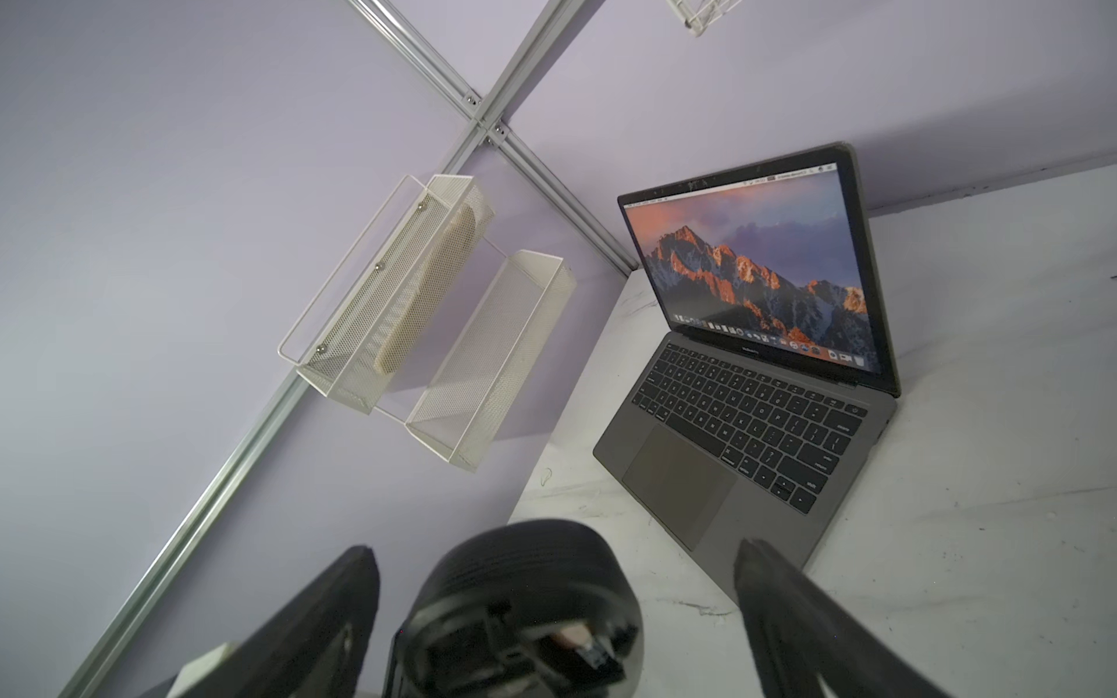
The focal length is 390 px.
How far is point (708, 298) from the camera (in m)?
0.475
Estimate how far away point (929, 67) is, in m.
0.343
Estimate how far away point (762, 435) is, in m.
0.402
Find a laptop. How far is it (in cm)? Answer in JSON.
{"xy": [746, 427], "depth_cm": 41.9}
